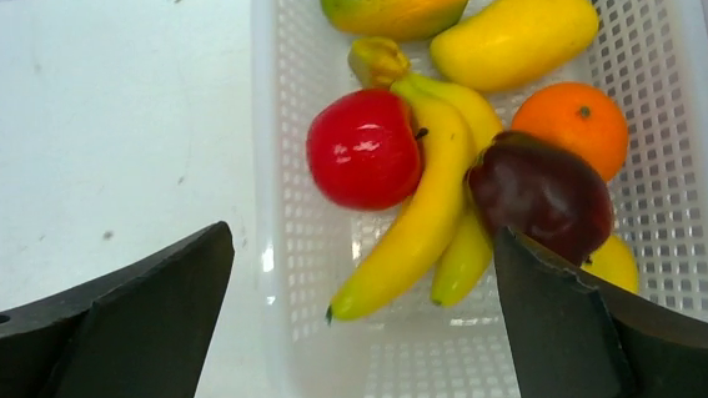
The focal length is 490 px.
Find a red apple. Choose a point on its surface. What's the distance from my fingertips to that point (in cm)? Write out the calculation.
Where the fingertips would meet: pixel (361, 237), depth ≈ 14.9 cm
Red apple: pixel (363, 149), depth ≈ 29.9 cm
Forward = object depth - fingertip depth = 29.9 - 14.9 = 15.0 cm
Right of the fingertips ≈ -0.5 cm
Down from the fingertips ≈ -3.8 cm
Straight-line distance = sqrt(forward^2 + right^2 + down^2) = sqrt(15.0^2 + (-0.5)^2 + (-3.8)^2) = 15.5 cm
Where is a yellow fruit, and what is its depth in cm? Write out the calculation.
Location: (513, 36)
Edges: (493, 2), (540, 78)
Apparent size = sqrt((540 - 493)^2 + (78 - 2)^2) = 89 px
Physical size ≈ 6.5 cm
Distance from the camera = focal length * physical size / apparent size = 490 * 6.5 / 89 = 35.8 cm
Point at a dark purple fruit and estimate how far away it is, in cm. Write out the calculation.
Location: (541, 195)
Edges: (471, 171), (613, 223)
Apparent size = sqrt((613 - 471)^2 + (223 - 171)^2) = 151 px
Physical size ≈ 8.1 cm
Distance from the camera = focal length * physical size / apparent size = 490 * 8.1 / 151 = 26.3 cm
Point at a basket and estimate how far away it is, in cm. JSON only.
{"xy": [267, 187], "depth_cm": 28.4}
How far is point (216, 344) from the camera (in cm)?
37.5
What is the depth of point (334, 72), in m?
0.386
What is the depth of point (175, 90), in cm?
40.7
